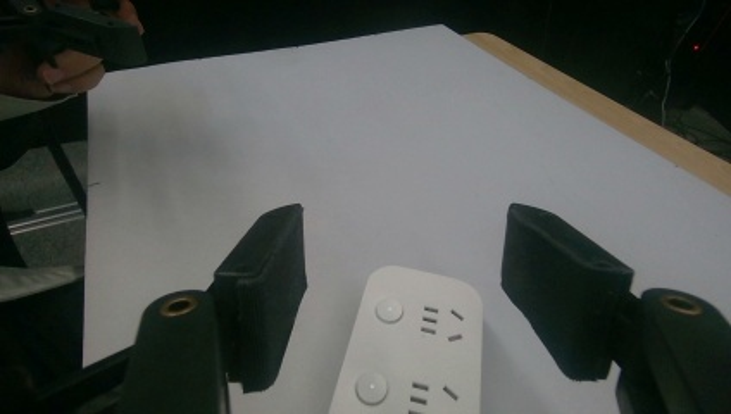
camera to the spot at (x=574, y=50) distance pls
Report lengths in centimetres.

165.5 cm

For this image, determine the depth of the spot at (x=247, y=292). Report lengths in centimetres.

6.6 cm

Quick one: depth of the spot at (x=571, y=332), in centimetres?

7.4 cm

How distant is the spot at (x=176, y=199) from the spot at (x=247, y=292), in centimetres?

26.6 cm

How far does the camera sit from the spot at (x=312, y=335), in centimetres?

22.4 cm

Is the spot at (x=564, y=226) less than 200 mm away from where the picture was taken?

yep

